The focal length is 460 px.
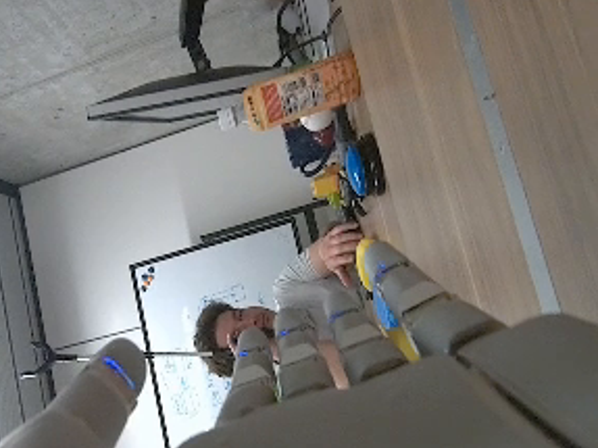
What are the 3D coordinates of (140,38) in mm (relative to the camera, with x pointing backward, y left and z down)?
(-1651, 579, -610)

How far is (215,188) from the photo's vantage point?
2385mm

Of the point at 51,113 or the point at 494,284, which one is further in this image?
the point at 51,113

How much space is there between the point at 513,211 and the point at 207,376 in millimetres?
1856

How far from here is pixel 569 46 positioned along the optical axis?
209 mm

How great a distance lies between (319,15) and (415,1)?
0.623 metres

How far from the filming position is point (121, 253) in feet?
7.637

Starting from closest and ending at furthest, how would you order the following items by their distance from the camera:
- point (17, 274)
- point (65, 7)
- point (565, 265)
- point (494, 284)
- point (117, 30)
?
1. point (565, 265)
2. point (494, 284)
3. point (65, 7)
4. point (117, 30)
5. point (17, 274)

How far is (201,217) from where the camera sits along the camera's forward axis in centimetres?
235.9

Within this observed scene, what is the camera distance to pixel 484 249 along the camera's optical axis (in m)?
0.337

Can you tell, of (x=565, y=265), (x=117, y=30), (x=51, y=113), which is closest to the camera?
(x=565, y=265)

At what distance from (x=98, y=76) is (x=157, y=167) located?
2.314ft

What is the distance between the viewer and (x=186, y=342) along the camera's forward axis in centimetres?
198.1

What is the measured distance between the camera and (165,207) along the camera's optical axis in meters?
2.369

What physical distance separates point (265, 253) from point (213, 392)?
61.1cm

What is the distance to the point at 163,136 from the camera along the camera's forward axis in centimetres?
243.2

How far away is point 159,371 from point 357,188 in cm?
158.3

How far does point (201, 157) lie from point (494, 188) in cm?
222.5

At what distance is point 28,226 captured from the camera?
92.35 inches

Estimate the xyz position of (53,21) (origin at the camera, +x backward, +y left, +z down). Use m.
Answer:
(-1.410, 0.786, -0.591)

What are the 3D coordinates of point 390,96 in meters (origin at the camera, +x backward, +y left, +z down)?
(-0.481, -0.081, -0.109)

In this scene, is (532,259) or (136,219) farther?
(136,219)

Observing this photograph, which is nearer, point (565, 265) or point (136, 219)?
point (565, 265)
